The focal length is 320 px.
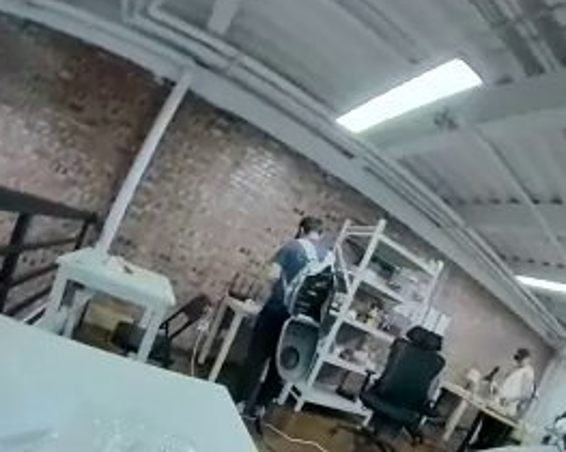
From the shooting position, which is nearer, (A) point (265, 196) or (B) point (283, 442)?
(B) point (283, 442)

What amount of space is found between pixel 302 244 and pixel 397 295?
1.301 meters

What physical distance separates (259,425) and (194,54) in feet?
10.504

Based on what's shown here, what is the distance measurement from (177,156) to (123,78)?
2.889 ft

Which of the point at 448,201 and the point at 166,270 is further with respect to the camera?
the point at 448,201

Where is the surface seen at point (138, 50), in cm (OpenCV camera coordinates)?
(-127.3, -166.3, 278.8)

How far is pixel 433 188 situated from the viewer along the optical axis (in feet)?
13.260

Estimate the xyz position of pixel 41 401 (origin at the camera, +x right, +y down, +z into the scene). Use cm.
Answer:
(-33.7, 22.6, 33.6)

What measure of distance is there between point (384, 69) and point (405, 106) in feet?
2.476

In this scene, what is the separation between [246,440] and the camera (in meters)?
0.481

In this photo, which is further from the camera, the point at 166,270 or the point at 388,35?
the point at 166,270

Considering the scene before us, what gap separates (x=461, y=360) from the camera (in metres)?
4.430

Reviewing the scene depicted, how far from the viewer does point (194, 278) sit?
9.774 ft

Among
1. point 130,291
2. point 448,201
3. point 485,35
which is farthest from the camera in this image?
point 448,201

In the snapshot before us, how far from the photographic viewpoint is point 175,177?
9.660ft

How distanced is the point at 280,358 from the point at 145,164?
1959mm

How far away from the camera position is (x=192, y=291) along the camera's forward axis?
9.719 feet

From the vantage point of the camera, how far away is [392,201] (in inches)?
151.02

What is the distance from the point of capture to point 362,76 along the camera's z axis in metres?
2.797

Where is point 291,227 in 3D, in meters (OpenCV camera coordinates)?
(0.089, 0.007, 3.375)

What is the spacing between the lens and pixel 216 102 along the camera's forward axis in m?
3.071

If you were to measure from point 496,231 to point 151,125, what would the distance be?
3.963 meters

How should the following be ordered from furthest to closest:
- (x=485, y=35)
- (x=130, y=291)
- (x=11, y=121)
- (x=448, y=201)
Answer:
(x=448, y=201), (x=11, y=121), (x=485, y=35), (x=130, y=291)
